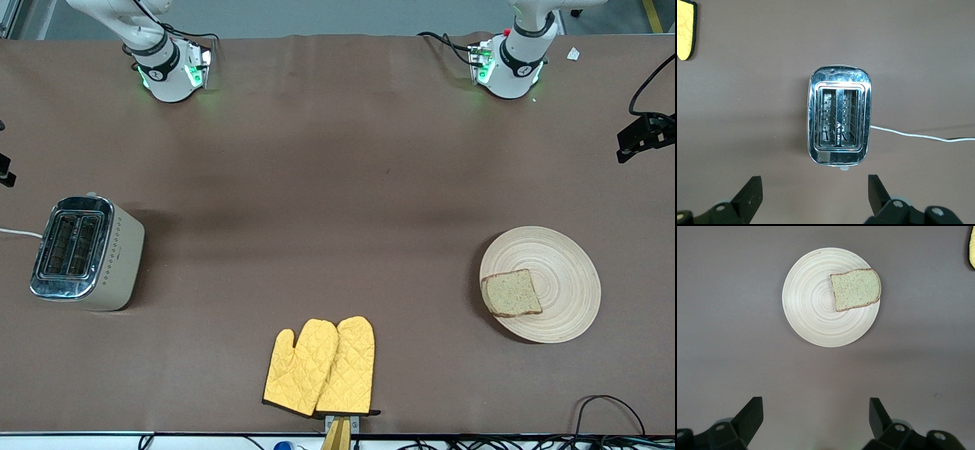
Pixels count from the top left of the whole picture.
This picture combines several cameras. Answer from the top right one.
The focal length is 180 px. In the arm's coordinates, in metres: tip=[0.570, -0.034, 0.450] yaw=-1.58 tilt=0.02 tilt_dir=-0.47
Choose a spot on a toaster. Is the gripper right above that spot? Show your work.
Toaster: at (839, 121)
Spot straight below the gripper: (820, 126)
Error right in the image: about 0.047 m
Error up in the image: about 0.011 m
Image right, in the arm's axes = (cos(yaw), sin(yaw)) = (cos(-1.58), sin(-1.58)) = (-0.009, -1.000)
Image up, in the arm's axes = (-sin(yaw), cos(yaw)) = (1.000, -0.009)
Move = error right * image right + error up * image up = 0.047 * (-0.009, -1.000) + 0.011 * (1.000, -0.009) = (0.011, -0.047) m
New position = tip + move = (0.570, -0.034) + (0.011, -0.047) = (0.581, -0.081) m
Distance to move = sqrt(0.011^2 + (-0.047)^2) = 0.048 m
Lined up (within 0.02 m)? 0.048 >= 0.02, so no
